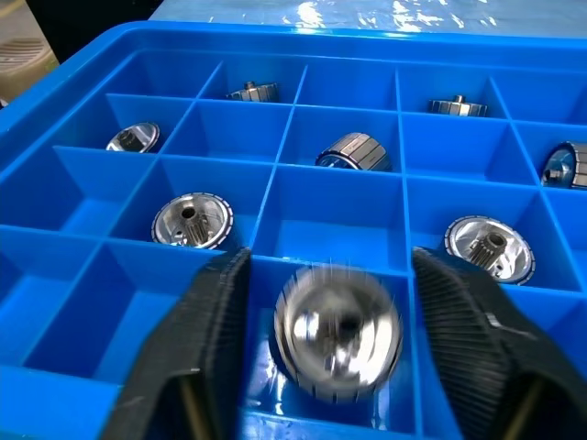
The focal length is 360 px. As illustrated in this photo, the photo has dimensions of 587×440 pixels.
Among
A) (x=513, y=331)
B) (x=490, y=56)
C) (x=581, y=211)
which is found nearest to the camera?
(x=513, y=331)

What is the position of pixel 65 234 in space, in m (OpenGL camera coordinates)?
(-0.078, -0.004, -0.125)

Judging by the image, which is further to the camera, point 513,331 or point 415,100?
point 415,100

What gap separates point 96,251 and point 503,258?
0.144 meters

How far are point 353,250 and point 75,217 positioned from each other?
0.430 ft

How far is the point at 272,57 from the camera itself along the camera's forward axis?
0.199 metres

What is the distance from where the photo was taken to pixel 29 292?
0.144 m

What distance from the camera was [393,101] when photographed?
0.614 ft

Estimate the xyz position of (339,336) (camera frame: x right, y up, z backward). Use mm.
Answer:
(13, -30, -95)

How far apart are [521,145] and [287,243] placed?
11.1 centimetres

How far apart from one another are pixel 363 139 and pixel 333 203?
0.033m

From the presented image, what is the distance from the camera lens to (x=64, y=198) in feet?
0.547

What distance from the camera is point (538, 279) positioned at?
0.131 meters

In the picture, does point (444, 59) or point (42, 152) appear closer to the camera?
point (42, 152)

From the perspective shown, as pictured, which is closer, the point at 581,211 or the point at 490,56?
the point at 581,211

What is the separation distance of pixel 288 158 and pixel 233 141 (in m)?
0.038

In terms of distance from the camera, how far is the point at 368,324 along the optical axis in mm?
95

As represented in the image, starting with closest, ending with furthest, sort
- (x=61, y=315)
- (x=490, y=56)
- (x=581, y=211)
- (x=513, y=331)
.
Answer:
(x=513, y=331), (x=61, y=315), (x=581, y=211), (x=490, y=56)

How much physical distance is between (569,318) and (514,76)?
0.137m

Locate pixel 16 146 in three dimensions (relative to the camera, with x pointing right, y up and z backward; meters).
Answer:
(-0.113, 0.032, -0.148)

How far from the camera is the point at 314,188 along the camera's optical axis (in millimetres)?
155

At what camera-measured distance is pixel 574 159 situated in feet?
0.508

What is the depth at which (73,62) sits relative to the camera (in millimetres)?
188
